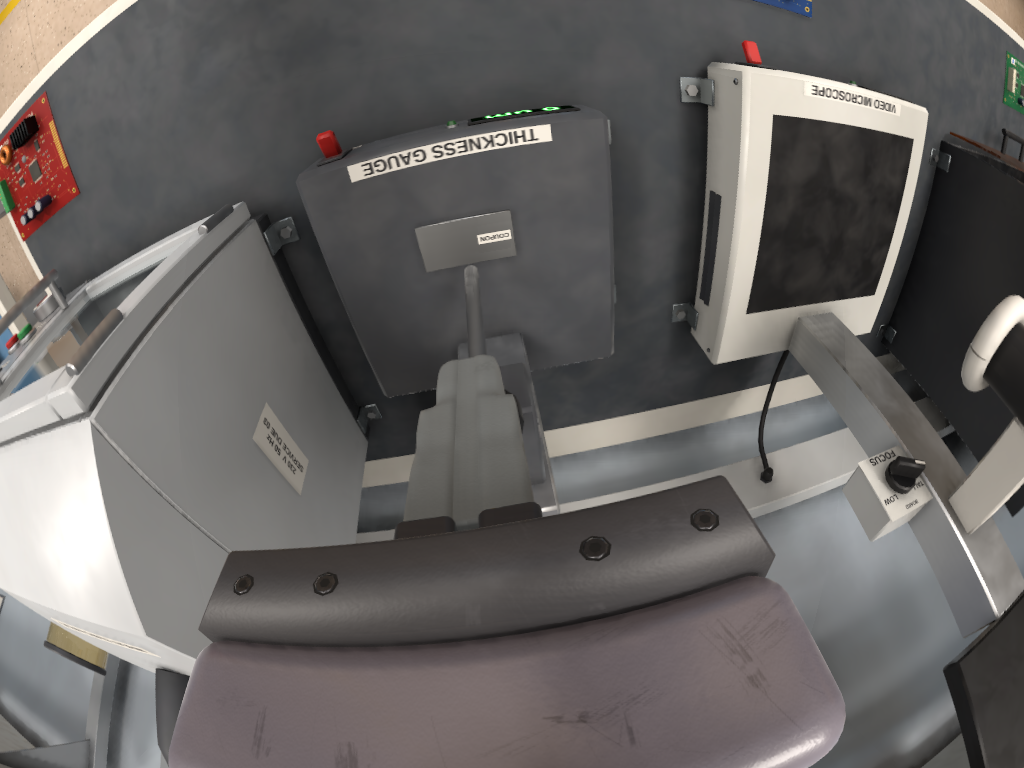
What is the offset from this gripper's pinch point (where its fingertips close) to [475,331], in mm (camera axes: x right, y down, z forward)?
(-7, -32, 79)

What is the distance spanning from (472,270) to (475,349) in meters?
0.091

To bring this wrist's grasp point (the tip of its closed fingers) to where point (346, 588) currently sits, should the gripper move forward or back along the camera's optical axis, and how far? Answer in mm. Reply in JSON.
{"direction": "back", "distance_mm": 95}

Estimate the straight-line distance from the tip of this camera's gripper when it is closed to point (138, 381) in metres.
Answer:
0.197

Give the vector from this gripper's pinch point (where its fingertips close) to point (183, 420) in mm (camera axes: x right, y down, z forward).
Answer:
(-191, 20, 56)

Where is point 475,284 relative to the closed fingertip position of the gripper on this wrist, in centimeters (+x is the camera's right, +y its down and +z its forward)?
(-1.1, -6.8, 12.0)

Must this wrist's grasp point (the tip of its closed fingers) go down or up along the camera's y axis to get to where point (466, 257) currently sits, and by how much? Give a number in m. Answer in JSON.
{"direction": "up", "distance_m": 0.104}

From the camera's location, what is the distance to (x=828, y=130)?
0.861ft

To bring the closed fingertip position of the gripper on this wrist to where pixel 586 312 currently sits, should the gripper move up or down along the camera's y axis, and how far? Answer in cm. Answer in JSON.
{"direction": "up", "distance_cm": 6.8}

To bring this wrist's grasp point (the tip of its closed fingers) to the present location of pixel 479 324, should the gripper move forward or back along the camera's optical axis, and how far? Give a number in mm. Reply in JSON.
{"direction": "forward", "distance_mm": 85}

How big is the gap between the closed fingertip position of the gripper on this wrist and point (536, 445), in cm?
9.6

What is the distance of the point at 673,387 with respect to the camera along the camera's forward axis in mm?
572

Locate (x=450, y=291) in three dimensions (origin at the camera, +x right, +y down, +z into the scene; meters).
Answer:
(-0.052, -0.078, 0.351)

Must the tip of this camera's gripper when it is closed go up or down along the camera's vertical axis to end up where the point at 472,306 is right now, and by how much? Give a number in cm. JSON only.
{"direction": "up", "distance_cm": 4.9}

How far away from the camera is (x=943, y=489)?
0.727 feet

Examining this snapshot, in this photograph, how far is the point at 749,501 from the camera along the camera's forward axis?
49.9cm

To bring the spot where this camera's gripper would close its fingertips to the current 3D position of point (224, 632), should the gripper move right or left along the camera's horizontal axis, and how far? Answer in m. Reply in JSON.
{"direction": "left", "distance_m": 0.034}

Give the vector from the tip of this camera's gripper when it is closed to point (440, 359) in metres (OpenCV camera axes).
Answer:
(-0.054, -0.026, 0.245)
